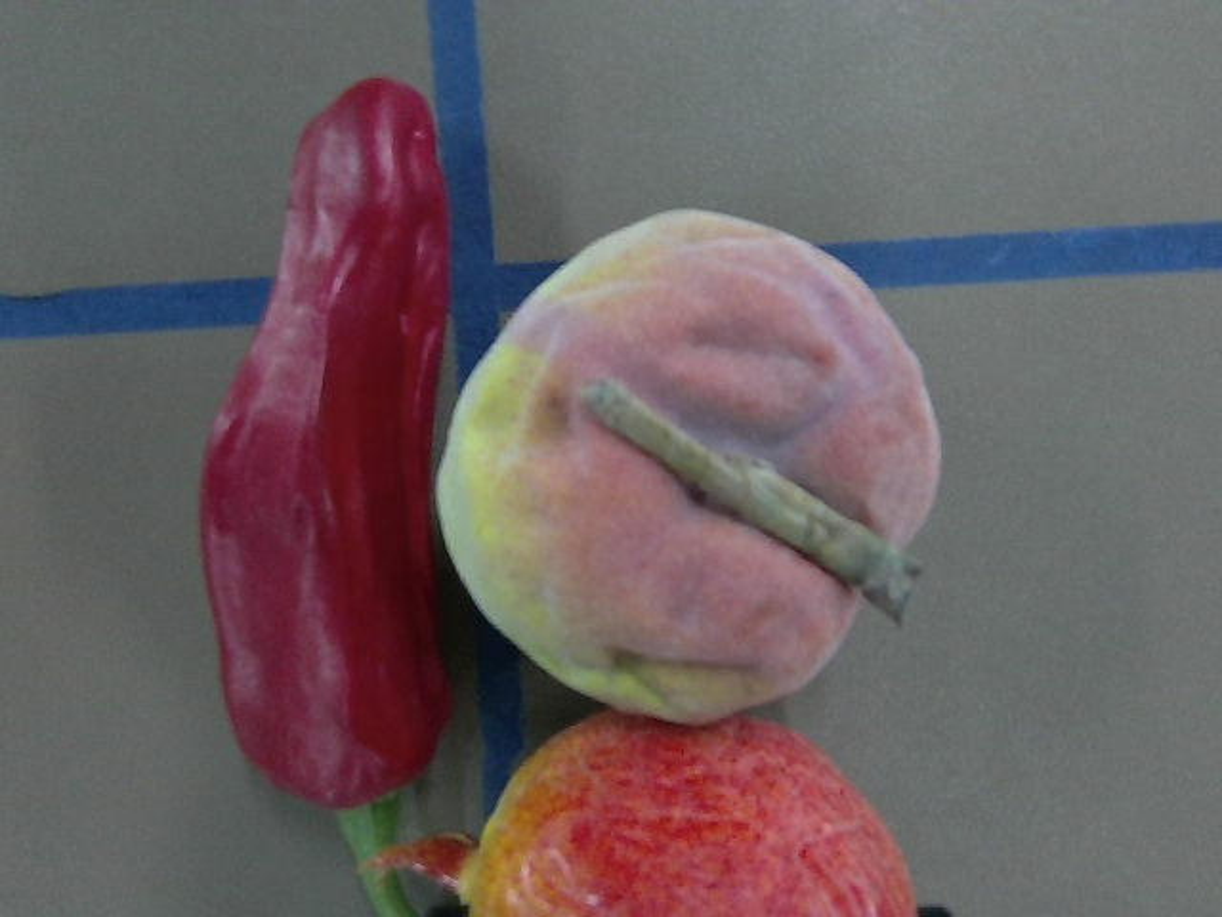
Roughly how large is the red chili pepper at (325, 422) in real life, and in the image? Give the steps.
Actual span ~ 13.0 cm
Edges: (324, 113), (327, 805)
Span in pixels = sqrt((327 - 324)**2 + (805 - 113)**2) = 692 px
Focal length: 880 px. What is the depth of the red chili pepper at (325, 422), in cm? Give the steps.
Depth = focal length * actual span / span in pixels = 880 * 13.0 / 692 = 16.5 cm
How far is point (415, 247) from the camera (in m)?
0.168
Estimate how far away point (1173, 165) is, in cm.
18.1
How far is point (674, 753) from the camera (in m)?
0.143
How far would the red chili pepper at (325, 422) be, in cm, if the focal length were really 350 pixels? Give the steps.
Depth = focal length * actual span / span in pixels = 350 * 13.0 / 692 = 6.6 cm
